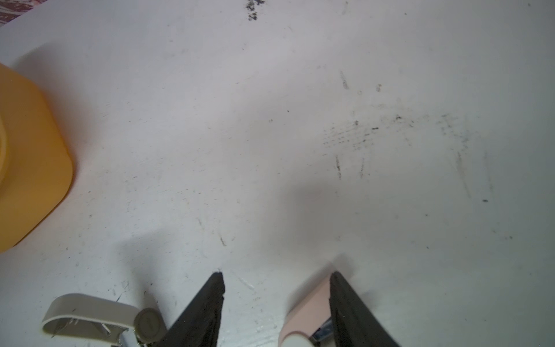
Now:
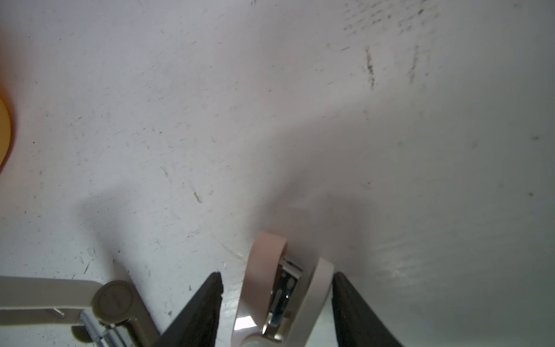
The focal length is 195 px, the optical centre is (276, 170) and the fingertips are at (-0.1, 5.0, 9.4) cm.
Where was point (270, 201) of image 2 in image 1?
[276, 247]
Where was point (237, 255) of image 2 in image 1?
[249, 286]
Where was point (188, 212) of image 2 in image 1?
[215, 253]
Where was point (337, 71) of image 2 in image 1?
[319, 167]
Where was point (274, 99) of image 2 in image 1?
[281, 179]
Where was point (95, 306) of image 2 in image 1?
[136, 326]
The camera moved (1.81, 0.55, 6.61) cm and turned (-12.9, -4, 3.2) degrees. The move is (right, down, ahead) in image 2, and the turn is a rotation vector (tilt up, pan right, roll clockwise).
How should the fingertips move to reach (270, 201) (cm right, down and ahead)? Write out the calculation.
Same point in image 1: (276, 247)
Lens distortion: small
Corrected for the turn = (276, 247) rotated by (12.9, 4, -3.2) degrees = (292, 199)
Parallax in x = 292 - 270 = 22 px
Pixels from centre = 292 - 276 = 16 px
Depth = (focal length * move right - pixels from centre * move ahead) / parallax = (195 * 1.81 - 16 * 6.61) / 22 = (352.95 - 105.76) / 22 = 247.19 / 22 = 11.2 cm
Right of the camera = (x - centre x) * depth / focal length = (270 - 276) * 11.2 / 195 = -0.3 cm
Down from the camera = (y - centre y) * depth / focal length = (201 - 170) * 11.2 / 195 = 1.8 cm
Offset = (right, down, depth) - fingertips = (-0.3, 1.8, 11.2) - (-0.1, 5.0, 9.4) = (-0.2, -3.2, 1.8) cm
Would closing now pinch that exact spot? no
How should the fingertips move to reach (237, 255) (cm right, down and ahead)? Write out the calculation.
Same point in image 1: (249, 286)
Lens distortion: small
Corrected for the turn = (249, 286) rotated by (12.9, 4, -3.2) degrees = (269, 233)
Parallax in x = 269 - 237 = 32 px
Pixels from centre = 269 - 276 = -7 px
Depth = (focal length * move right - pixels from centre * move ahead) / parallax = (195 * 1.81 - (-7) * 6.61) / 32 = (352.95 - (-46.27)) / 32 = 399.22 / 32 = 12.5 cm
Right of the camera ~ -2.5 cm
Down from the camera ~ 5.1 cm
Offset = (right, down, depth) - fingertips = (-2.5, 5.1, 12.5) - (-0.1, 5.0, 9.4) = (-2.4, 0.1, 3.1) cm
Would closing now pinch that exact spot? no
